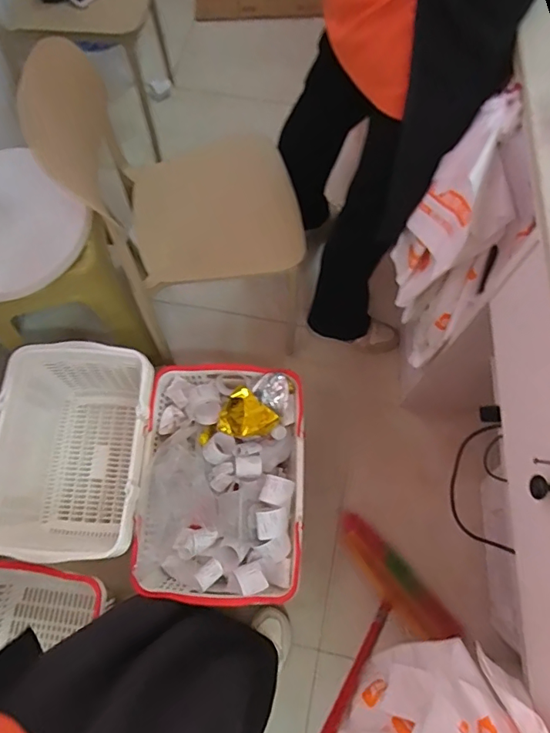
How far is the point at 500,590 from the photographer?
1.049 metres

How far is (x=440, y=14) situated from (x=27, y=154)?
30.05 inches

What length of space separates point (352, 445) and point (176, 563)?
504 mm

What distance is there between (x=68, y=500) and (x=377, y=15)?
1081mm

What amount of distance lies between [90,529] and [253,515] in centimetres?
41.6

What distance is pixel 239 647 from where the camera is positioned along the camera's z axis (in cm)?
85.7

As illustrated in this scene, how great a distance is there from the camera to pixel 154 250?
1151 mm

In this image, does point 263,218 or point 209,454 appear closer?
point 209,454

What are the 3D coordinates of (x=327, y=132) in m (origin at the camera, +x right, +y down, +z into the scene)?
(0.115, -0.514, 1.101)

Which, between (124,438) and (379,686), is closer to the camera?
(379,686)

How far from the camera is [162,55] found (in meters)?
1.451

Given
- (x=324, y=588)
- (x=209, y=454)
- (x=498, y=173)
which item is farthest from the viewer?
(x=324, y=588)

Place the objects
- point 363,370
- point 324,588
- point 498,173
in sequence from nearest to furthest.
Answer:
point 498,173 → point 324,588 → point 363,370

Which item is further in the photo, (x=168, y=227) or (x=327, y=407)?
(x=327, y=407)

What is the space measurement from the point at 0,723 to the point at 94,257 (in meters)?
0.763

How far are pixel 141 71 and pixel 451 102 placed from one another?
43.10 inches

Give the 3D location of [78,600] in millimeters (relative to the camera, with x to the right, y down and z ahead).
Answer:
(-448, 533, 1093)

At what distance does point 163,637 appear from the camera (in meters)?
0.759

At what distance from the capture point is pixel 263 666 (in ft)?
3.021

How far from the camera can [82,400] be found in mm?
1198

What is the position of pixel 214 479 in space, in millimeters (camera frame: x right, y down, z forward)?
(-126, 236, 1012)

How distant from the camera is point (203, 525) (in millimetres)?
1006

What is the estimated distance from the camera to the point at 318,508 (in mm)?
1218
